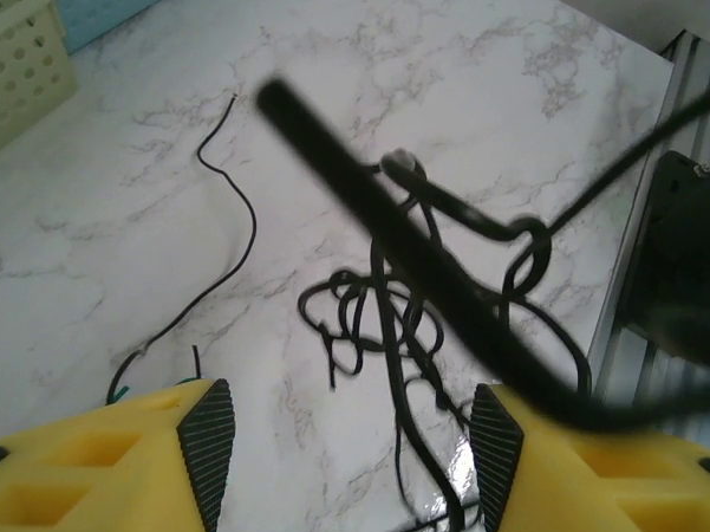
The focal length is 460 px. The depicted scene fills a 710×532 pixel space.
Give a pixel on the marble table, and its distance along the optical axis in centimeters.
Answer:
[469, 76], 42.8 centimeters

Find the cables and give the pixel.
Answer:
(380, 318)

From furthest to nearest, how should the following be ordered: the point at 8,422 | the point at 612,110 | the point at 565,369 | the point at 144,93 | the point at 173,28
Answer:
the point at 612,110
the point at 173,28
the point at 144,93
the point at 565,369
the point at 8,422

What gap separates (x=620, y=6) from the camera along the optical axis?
545mm

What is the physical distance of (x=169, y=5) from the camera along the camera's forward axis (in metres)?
0.388

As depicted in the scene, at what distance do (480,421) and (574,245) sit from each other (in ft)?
1.054

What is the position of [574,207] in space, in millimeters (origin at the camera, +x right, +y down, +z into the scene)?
(180, -48, 378)

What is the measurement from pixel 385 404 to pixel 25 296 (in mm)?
227

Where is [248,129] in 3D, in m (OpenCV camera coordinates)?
(-0.082, -0.105, 0.352)

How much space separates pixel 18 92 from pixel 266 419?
258mm

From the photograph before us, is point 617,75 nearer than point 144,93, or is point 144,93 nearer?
point 144,93

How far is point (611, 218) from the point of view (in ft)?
1.282

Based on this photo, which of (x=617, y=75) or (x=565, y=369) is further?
(x=617, y=75)

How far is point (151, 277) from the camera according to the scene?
29.0 centimetres

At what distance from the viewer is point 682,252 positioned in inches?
13.67

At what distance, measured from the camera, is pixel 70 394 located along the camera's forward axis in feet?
0.830

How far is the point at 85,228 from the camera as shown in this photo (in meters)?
0.293

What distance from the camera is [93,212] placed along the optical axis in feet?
0.980

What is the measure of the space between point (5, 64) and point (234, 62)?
0.162 m
